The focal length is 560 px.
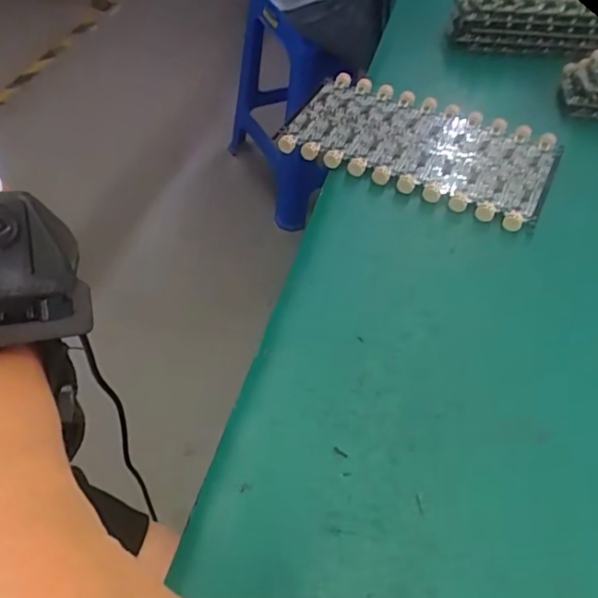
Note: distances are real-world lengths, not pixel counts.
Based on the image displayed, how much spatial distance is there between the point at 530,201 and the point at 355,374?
6.03 inches

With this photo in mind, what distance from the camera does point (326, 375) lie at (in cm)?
25.4

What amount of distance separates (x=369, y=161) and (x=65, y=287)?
22.9 centimetres

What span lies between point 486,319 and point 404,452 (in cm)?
9.4

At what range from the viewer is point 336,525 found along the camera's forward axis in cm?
21.2

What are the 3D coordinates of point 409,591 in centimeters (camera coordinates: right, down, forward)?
(3.9, 10.3, 19.8)

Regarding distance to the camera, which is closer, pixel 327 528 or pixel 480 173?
pixel 327 528

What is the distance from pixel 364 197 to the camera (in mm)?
332

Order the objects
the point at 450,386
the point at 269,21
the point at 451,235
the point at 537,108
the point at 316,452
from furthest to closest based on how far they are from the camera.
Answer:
the point at 269,21 → the point at 537,108 → the point at 451,235 → the point at 450,386 → the point at 316,452

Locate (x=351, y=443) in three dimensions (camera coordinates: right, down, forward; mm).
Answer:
(22, 60, 234)

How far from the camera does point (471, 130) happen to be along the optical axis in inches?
14.04

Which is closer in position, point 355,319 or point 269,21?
point 355,319

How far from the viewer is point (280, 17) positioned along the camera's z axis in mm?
1016

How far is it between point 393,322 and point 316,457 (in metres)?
0.078

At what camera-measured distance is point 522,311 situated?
30.8 cm

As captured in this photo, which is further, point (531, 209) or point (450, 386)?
point (531, 209)

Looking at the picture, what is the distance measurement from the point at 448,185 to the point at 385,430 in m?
0.159

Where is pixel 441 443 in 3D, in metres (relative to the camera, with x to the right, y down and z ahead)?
(0.060, 0.061, 0.237)

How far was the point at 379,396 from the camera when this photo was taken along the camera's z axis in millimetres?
249

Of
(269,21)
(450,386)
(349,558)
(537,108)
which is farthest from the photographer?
(269,21)

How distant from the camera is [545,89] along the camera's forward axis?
40.4cm

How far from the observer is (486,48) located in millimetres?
429

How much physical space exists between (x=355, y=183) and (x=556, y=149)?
0.128 meters
